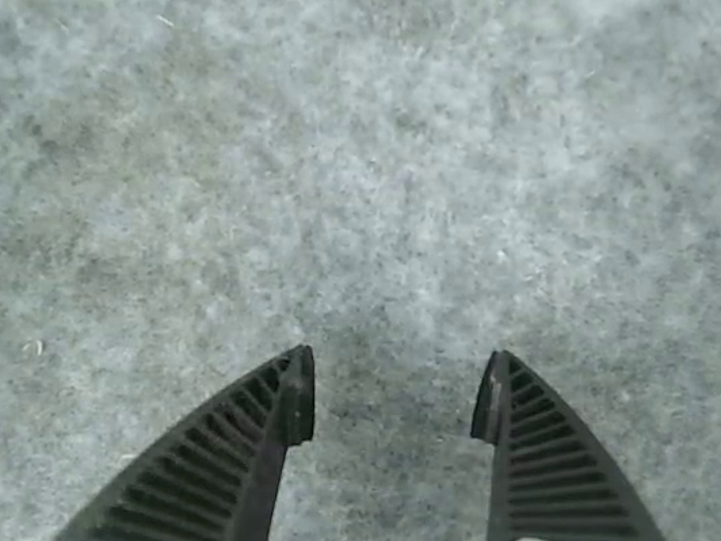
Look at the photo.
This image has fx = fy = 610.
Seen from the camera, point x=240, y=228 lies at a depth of 5 inches.
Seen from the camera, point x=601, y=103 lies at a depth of 6 inches.
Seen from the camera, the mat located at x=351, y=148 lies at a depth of 6 inches.
